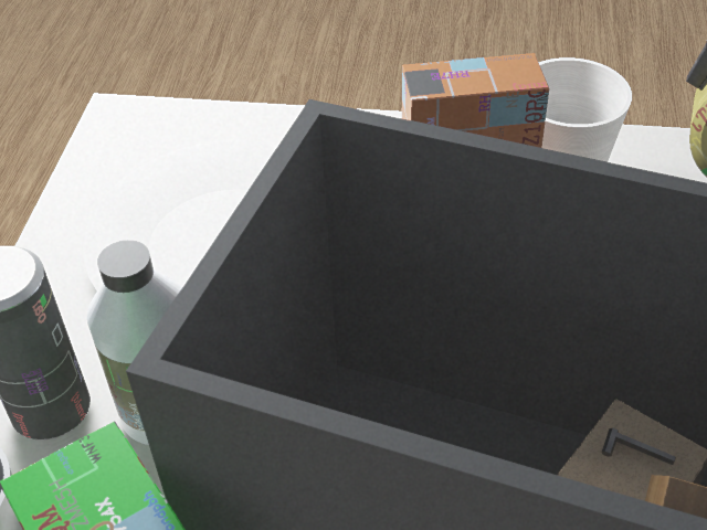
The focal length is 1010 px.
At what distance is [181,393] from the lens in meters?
0.42

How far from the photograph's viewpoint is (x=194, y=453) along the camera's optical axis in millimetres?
456

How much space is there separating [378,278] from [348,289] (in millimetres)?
27

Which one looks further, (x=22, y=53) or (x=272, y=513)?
(x=22, y=53)

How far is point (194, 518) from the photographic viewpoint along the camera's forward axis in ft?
1.65

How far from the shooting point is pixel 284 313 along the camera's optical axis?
57.1cm

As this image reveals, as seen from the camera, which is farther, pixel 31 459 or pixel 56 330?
pixel 31 459

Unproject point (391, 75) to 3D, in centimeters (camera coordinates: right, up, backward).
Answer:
(8.5, 42.1, -224.9)

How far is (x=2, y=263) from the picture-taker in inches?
23.49

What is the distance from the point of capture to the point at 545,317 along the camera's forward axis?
1.945 feet

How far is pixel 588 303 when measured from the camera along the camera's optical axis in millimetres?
572

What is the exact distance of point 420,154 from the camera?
0.54 metres

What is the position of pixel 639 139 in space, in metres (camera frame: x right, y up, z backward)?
(0.246, 0.108, -0.867)

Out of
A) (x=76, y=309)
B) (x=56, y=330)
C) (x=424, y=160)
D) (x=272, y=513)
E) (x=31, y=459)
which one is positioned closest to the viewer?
(x=272, y=513)

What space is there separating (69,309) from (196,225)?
0.12 meters

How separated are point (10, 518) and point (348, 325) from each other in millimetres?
239

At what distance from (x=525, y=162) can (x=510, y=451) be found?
21.6 centimetres

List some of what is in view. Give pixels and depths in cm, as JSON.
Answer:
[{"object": "can", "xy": [22, 340], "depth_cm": 59.8}, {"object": "hex key", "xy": [634, 445], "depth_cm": 54.1}]
